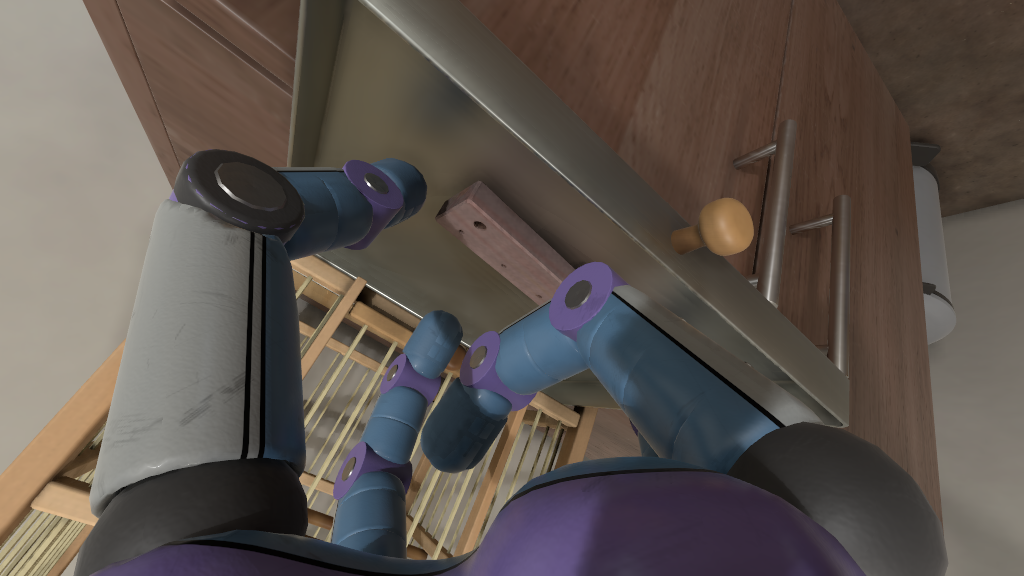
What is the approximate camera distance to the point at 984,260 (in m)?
0.809

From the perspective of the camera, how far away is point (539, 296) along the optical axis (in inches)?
7.34

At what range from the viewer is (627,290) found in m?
0.092

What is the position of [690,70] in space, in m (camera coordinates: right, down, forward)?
(0.145, -0.177, 0.320)

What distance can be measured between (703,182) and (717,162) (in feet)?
0.109

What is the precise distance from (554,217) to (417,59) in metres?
0.070

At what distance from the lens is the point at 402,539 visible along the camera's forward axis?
128 millimetres

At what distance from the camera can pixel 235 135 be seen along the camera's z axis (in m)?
0.216

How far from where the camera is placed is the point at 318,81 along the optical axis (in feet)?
0.413

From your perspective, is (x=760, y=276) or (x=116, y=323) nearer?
(x=760, y=276)

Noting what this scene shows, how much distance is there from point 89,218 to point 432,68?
52.8 centimetres

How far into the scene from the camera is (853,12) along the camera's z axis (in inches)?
26.68

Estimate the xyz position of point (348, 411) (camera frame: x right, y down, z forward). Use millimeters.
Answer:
(-216, 163, 519)

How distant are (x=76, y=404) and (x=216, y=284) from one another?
179 millimetres

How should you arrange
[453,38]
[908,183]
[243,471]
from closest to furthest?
[243,471]
[453,38]
[908,183]

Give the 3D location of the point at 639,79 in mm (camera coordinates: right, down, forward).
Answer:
(90, -148, 278)

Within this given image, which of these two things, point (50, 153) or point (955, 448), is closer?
point (50, 153)

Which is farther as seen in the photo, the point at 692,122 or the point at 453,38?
the point at 692,122

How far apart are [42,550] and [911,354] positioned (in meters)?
0.749

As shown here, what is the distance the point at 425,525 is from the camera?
543 millimetres

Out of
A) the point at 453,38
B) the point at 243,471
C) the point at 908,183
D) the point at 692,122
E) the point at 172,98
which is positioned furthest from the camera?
the point at 908,183

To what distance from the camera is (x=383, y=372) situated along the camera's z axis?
18.97 inches

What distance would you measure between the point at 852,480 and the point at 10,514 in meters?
0.263
